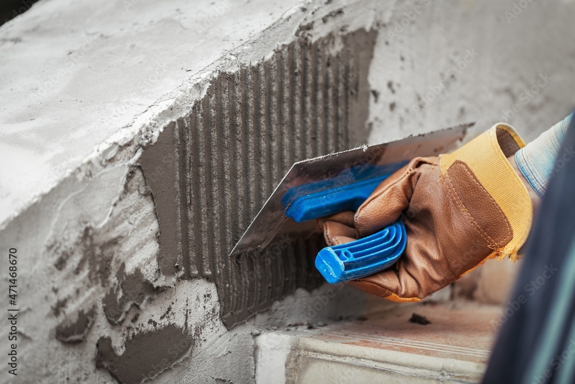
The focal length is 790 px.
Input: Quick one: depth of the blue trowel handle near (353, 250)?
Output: Around 27.2 in.
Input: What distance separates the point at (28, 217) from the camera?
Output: Somewhere near 23.0 in.
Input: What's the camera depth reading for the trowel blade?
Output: The depth is 28.2 in.
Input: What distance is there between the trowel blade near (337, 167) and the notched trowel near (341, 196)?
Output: About 1.2 in.
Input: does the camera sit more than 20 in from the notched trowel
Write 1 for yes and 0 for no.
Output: 1
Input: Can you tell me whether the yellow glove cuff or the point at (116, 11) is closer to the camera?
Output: The yellow glove cuff.
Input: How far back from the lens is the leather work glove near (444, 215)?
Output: I'd estimate 27.1 in.
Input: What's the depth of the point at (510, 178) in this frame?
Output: Close to 25.8 in.
